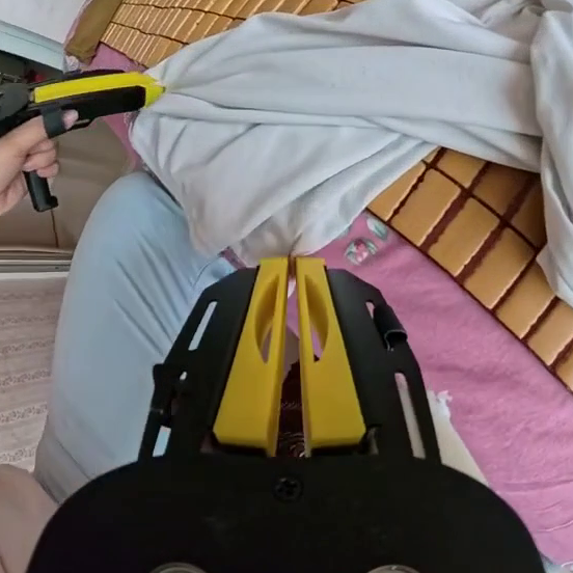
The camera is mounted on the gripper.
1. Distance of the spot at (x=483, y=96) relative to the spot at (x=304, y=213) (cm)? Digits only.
12.4
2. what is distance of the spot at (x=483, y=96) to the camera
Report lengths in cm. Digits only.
11.2
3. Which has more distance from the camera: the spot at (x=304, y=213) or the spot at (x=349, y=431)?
spot at (x=304, y=213)
